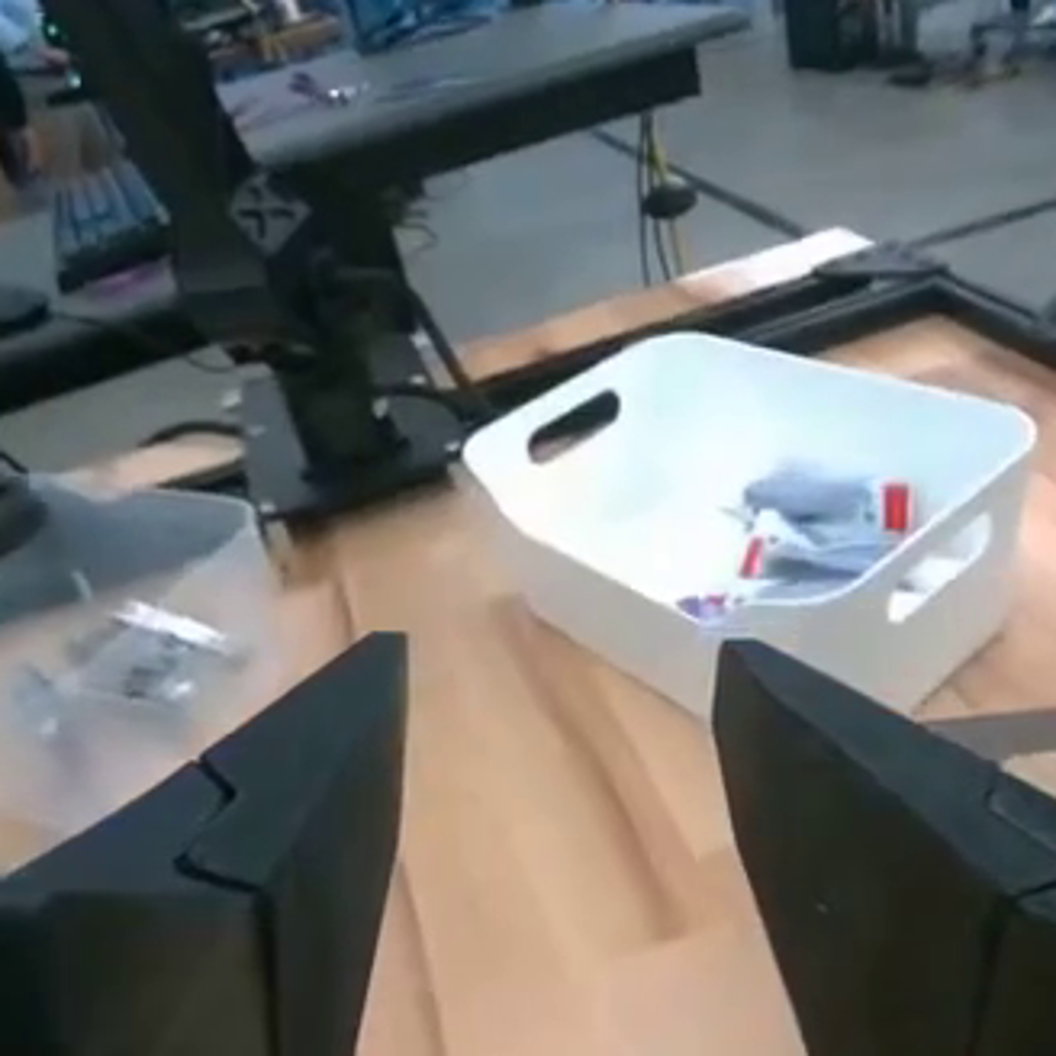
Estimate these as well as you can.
The white bin at (616, 526) measures 20.9cm across.
The white bin at (616, 526) sits 48.7cm from the camera.
